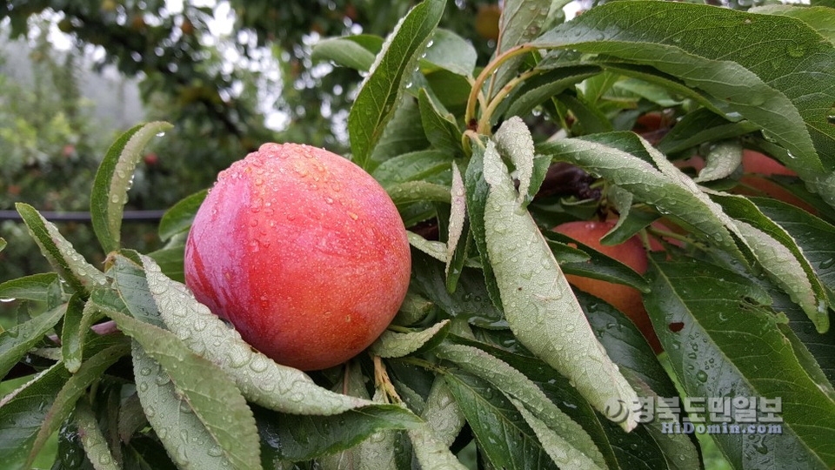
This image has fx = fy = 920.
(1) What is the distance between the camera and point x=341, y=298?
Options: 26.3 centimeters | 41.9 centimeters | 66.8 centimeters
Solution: 26.3 centimeters
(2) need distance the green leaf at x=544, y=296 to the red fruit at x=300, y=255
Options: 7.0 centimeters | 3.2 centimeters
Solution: 7.0 centimeters
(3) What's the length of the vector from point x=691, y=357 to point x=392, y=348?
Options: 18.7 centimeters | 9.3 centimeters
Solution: 9.3 centimeters
